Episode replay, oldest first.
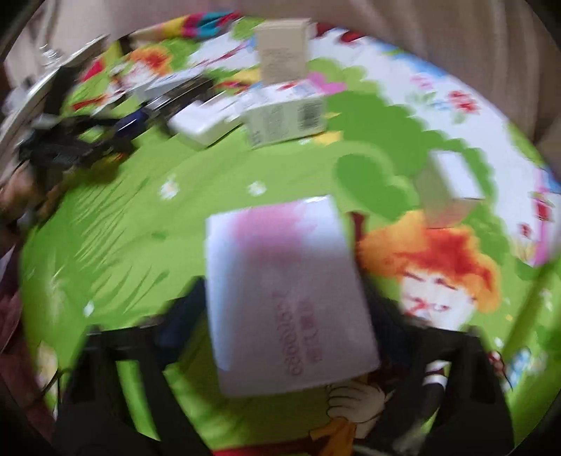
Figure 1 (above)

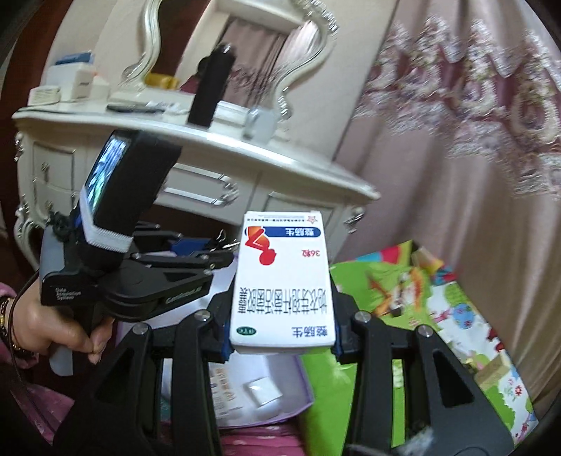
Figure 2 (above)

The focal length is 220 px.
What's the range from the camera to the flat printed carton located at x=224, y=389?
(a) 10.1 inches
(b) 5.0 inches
(a) 10.1 inches
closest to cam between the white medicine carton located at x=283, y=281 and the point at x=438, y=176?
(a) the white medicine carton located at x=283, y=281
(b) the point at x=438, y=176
(a) the white medicine carton located at x=283, y=281
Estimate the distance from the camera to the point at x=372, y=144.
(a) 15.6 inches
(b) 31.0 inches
(b) 31.0 inches
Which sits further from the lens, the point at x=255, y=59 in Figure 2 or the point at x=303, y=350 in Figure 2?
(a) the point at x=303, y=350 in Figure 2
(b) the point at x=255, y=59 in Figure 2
(b) the point at x=255, y=59 in Figure 2
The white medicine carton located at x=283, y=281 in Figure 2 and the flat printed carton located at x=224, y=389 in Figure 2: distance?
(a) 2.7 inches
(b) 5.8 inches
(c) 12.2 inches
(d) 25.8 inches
(c) 12.2 inches
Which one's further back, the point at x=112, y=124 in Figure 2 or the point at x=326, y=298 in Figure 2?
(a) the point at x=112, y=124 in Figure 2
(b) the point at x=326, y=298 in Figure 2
(a) the point at x=112, y=124 in Figure 2
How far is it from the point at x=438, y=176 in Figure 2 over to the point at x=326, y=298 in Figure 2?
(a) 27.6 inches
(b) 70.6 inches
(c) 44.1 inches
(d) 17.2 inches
(a) 27.6 inches
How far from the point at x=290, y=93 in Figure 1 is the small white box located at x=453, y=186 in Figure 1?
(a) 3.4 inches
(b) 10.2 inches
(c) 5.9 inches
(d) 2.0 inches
(c) 5.9 inches
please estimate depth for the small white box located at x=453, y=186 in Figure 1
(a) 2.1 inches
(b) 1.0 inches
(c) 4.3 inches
(c) 4.3 inches
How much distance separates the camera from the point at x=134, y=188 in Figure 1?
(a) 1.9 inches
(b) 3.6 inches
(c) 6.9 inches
(c) 6.9 inches
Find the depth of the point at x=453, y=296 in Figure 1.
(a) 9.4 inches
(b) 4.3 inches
(b) 4.3 inches
